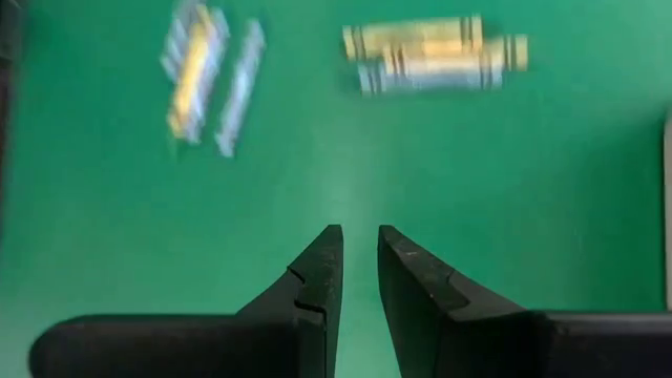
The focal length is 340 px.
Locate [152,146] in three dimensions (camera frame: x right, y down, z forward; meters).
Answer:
(-0.115, -0.026, 0.217)

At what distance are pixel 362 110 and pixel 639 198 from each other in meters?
0.15

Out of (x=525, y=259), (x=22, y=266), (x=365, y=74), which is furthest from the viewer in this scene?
(x=22, y=266)

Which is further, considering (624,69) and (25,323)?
(25,323)

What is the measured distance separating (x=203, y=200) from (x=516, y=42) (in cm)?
20.3

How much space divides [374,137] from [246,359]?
0.559 ft

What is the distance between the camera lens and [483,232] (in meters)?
0.18

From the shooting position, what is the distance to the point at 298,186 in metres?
0.20

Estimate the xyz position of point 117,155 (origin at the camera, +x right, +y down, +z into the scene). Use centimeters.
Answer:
(-14.1, -2.0, 22.1)

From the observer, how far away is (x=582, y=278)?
0.555ft

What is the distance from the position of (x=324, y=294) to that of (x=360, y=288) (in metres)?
0.13

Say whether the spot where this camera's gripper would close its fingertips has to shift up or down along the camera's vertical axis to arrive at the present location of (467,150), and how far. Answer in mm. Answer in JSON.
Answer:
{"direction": "up", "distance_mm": 38}

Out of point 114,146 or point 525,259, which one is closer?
point 525,259

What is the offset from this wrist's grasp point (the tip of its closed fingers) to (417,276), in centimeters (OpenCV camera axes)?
(0.7, 0.1, -3.7)

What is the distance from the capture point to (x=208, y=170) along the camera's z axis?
20.9cm

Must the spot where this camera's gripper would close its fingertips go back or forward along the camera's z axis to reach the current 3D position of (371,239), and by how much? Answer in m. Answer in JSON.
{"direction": "forward", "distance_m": 0.079}

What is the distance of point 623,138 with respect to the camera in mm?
175

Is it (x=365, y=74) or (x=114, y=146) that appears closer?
(x=365, y=74)

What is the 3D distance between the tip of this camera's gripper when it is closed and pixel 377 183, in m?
0.09

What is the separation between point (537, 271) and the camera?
0.568ft

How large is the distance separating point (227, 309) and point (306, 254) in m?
0.14

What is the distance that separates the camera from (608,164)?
0.572ft

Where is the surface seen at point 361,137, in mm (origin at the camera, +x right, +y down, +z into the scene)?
(17, -28, 196)

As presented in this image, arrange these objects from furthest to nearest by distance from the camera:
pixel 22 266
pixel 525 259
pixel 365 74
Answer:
pixel 22 266 > pixel 365 74 > pixel 525 259

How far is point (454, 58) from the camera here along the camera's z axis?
189 mm

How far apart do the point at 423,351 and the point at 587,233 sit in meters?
0.15

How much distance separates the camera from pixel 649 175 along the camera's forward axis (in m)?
0.17
